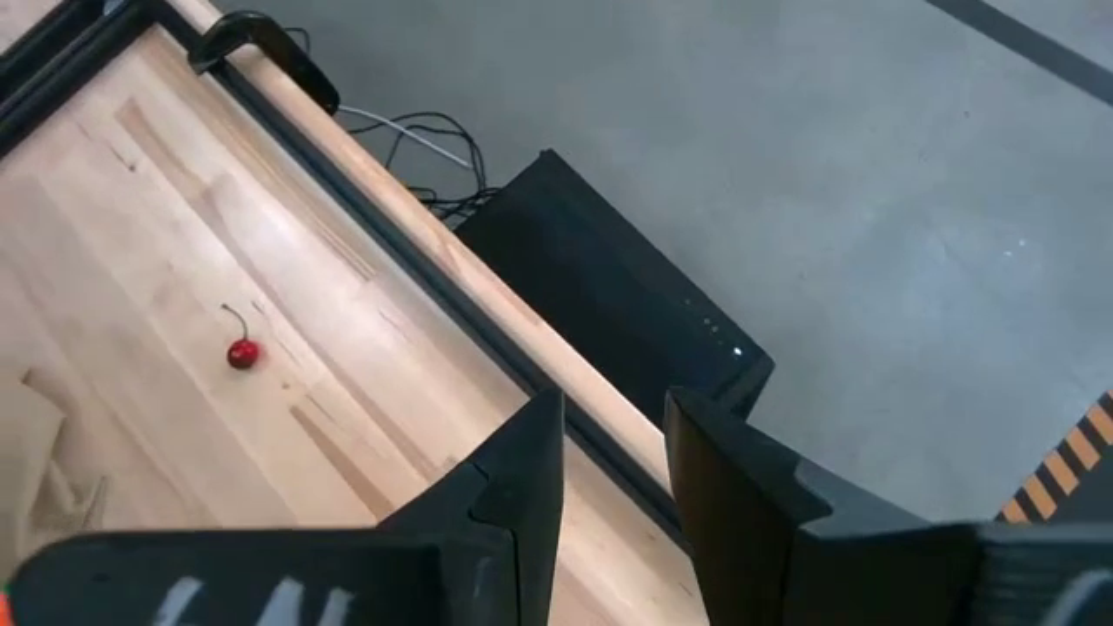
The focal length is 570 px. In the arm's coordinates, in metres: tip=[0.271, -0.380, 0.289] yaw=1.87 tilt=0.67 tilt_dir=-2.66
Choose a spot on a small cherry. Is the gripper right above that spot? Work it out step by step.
Small cherry: pixel (246, 348)
Spot straight below the gripper: (643, 466)
Offset right in the picture ~ -0.307 m
Offset up in the picture ~ 0.090 m
Picture right, in the arm's axes = (cos(yaw), sin(yaw)) = (cos(1.87), sin(1.87)) = (-0.295, 0.956)
Picture up, in the arm's axes = (-sin(yaw), cos(yaw)) = (-0.956, -0.295)
Move = offset right * picture right + offset up * picture up = -0.307 * (-0.295, 0.956) + 0.090 * (-0.956, -0.295) = (0.005, -0.320) m
Goal = tip + move = (0.271, -0.380) + (0.005, -0.320) = (0.276, -0.700) m
Length of the move = sqrt(0.005**2 + (-0.320)**2) = 0.320 m
Lined up (within 0.02 m)? 0.320 >= 0.02, so no
